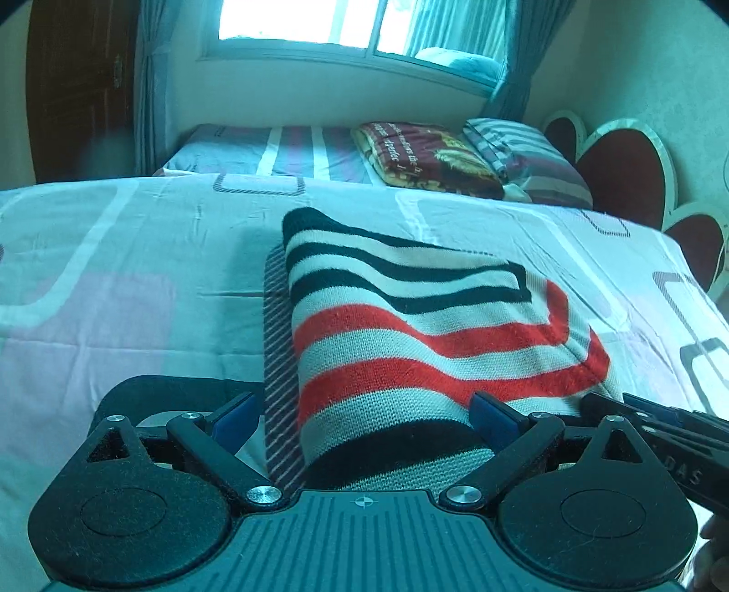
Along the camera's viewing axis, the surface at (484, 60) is 66.2 in out.
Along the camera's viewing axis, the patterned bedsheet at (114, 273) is 8.7 in out.
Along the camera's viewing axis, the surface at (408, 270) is 10.0 in out.
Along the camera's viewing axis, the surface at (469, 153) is 49.8 in out.
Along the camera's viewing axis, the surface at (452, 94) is 61.0 in out.
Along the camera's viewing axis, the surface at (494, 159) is 51.8 in out.
